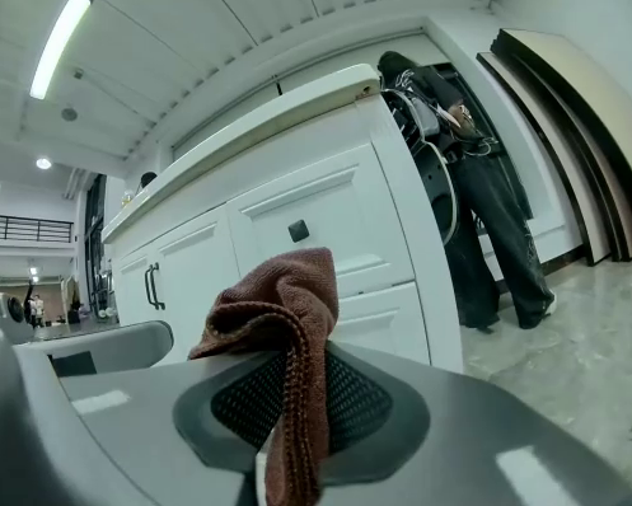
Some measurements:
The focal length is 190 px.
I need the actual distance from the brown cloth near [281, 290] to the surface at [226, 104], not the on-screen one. Roughly 2.670 meters in a straight line.
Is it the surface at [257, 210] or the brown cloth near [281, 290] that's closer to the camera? The brown cloth near [281, 290], it seems.
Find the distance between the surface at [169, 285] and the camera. It's about 0.407 meters away.
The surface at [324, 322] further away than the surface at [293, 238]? no
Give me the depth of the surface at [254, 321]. Roughly 0.089 meters.
